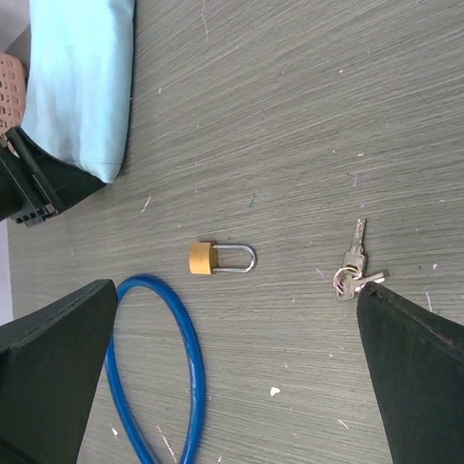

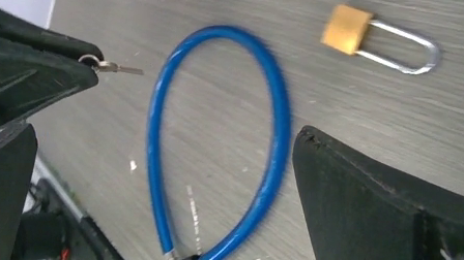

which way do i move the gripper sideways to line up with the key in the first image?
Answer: right
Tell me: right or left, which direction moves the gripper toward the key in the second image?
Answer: left
